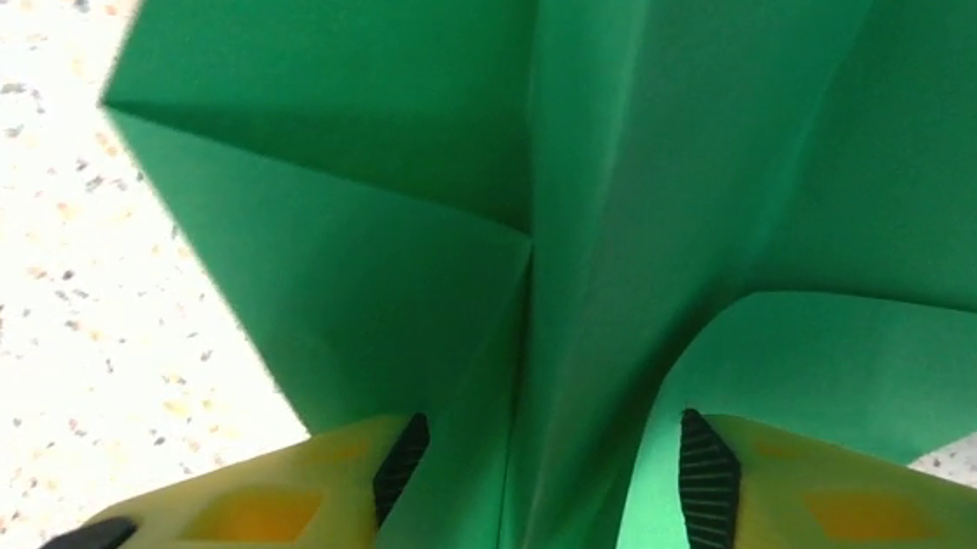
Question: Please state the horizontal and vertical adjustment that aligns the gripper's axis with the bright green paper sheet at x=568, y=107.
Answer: 0.1 centimetres right; 4.5 centimetres up

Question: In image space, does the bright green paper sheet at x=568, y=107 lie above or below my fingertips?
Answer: above

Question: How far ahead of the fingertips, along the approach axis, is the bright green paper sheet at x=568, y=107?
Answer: ~1.2 centimetres

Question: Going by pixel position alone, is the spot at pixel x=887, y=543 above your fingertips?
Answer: no

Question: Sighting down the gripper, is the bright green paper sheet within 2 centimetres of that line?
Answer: no

